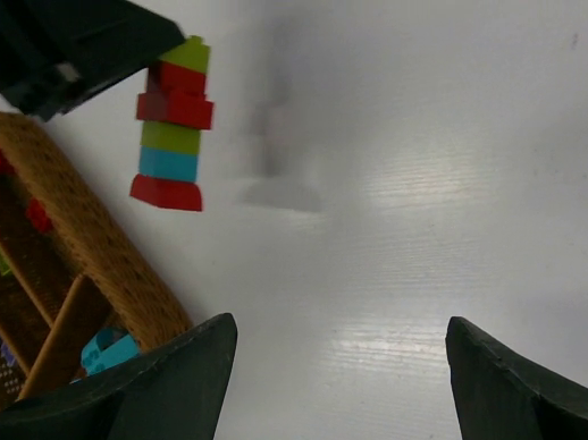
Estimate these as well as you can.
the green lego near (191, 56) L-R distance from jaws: left 10.5 centimetres
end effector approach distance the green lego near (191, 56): 21.3 centimetres
